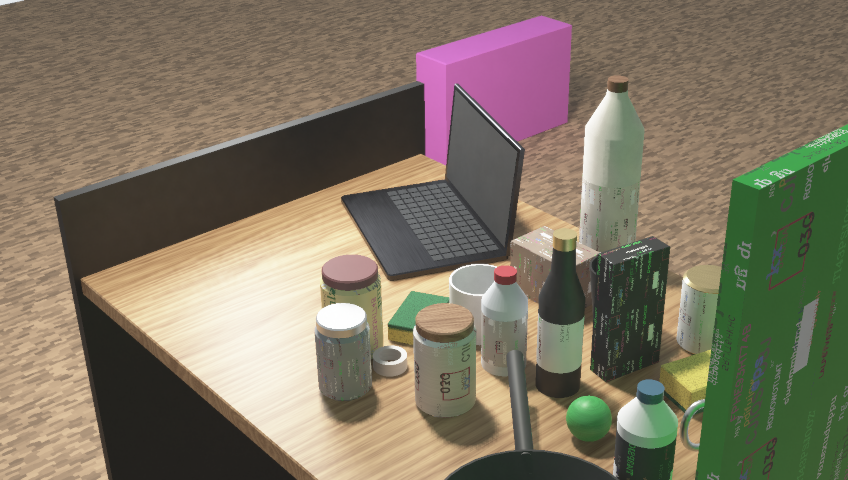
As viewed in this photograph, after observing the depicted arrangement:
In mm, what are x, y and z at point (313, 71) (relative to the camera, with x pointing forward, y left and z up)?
(4560, 445, 678)

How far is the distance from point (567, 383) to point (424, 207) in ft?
1.862

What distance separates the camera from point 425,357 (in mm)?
1425

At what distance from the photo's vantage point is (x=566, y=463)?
4.353ft

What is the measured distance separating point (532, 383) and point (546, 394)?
0.032 m

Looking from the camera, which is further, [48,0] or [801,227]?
[48,0]

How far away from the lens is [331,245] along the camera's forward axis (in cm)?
187.9

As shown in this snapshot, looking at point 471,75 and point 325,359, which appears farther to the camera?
point 471,75

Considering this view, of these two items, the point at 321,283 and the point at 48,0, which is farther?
the point at 48,0

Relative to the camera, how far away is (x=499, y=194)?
1.826 meters

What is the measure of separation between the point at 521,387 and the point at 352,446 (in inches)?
8.83

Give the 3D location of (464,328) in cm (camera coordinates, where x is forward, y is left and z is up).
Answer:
(141.2, -5.0, -11.0)

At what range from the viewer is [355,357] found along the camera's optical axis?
57.80 inches

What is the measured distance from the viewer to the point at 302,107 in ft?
13.852

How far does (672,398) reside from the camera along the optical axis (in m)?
1.486

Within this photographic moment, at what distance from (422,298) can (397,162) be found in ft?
1.794

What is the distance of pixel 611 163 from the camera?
1.682 meters

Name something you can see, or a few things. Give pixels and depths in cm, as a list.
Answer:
- box (629, 307): 148.9 cm
- jar (445, 360): 141.7 cm
